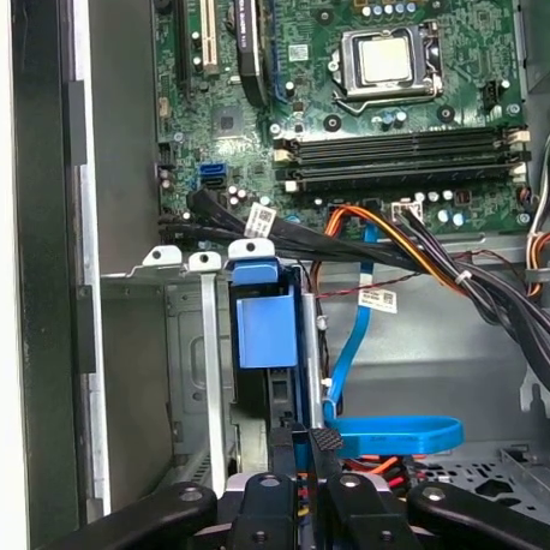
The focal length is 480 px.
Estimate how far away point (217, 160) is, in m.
0.33
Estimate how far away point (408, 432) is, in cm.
17.1
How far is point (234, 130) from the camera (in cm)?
32.6
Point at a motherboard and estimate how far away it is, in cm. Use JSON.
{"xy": [317, 93], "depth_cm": 32.3}
